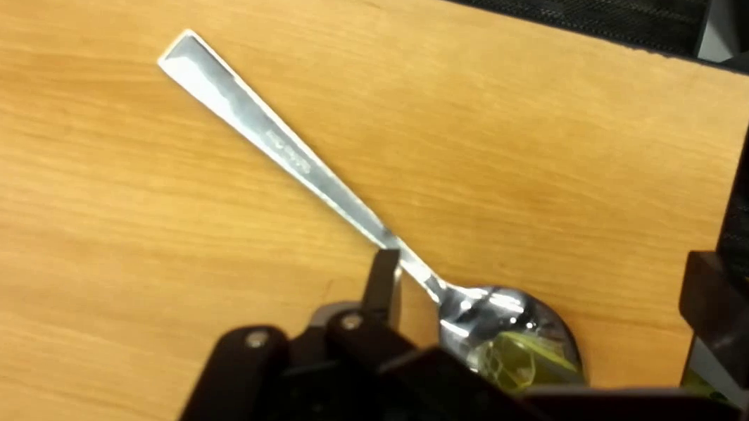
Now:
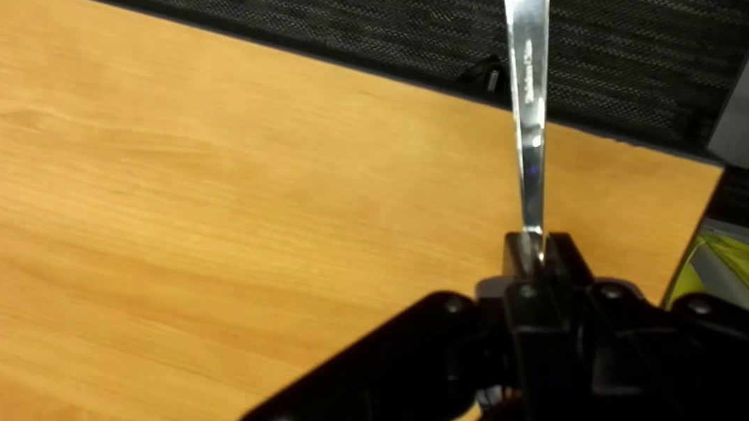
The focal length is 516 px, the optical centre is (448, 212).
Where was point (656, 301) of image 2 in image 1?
[710, 240]
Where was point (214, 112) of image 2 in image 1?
[189, 31]
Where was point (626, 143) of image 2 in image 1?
[660, 53]
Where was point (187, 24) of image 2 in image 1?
out of view
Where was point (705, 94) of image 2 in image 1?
hidden
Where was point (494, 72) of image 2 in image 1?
hidden
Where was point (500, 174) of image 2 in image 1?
[527, 94]
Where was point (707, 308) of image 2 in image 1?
on the gripper
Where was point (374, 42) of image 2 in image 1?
hidden
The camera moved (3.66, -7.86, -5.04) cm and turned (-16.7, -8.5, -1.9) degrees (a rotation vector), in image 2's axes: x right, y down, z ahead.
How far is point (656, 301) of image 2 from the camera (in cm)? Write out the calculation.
Match in image 1: (710, 240)
Lens distortion: small
Corrected for the turn = (710, 240) rotated by (16.7, 8.5, 1.9) degrees = (825, 94)
Parallax in y = 94 - 301 = -207 px
Pixels from centre = 94 - 212 = -118 px
Depth = (focal length * move down - pixels from centre * move ahead) / parallax = (516 * (-7.86) - (-118) * (-5.04)) / (-207) = (-4055.76 - 594.72) / (-207) = -4650.48 / (-207) = 22.5 cm
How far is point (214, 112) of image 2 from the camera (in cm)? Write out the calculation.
Match in image 1: (189, 31)
Lens distortion: small
Corrected for the turn = (189, 31) rotated by (16.7, 8.5, 1.9) degrees = (256, -152)
Parallax in y = -152 - 112 = -264 px
Pixels from centre = -152 - 212 = -364 px
Depth = (focal length * move down - pixels from centre * move ahead) / parallax = (516 * (-7.86) - (-364) * (-5.04)) / (-264) = (-4055.76 - 1834.56) / (-264) = -5890.32 / (-264) = 22.3 cm
